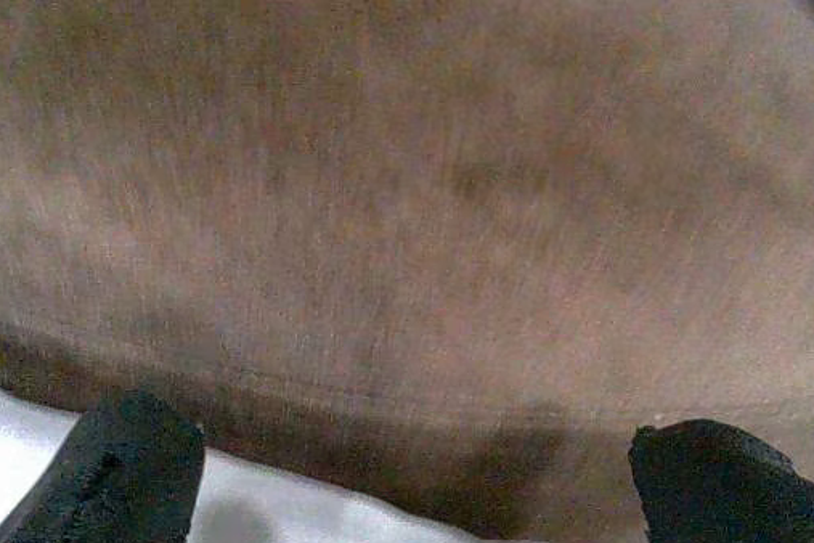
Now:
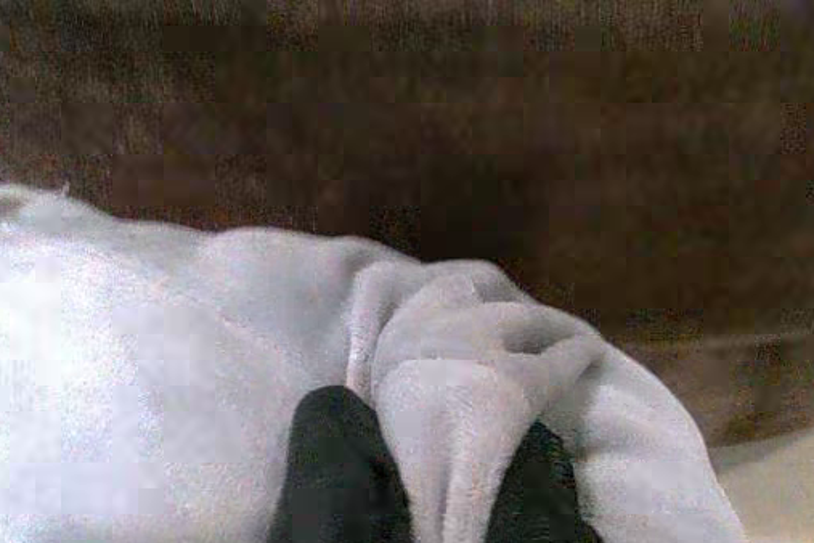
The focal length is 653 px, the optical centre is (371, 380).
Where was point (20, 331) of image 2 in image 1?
out of view
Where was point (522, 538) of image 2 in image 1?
on the gripper
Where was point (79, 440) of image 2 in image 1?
out of view
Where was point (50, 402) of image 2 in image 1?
out of view
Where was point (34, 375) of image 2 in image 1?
out of view
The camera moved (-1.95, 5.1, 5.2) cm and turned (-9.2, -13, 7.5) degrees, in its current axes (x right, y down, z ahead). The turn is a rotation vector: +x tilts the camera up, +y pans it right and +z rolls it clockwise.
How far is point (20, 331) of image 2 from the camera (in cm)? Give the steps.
Same point in image 1: out of view, so can't triangulate
Depth by eye ≈ 10.1 cm
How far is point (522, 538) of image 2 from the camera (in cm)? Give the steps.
Same point in image 1: it moves with the camera, so can't triangulate
Depth by eye ≈ 6.1 cm
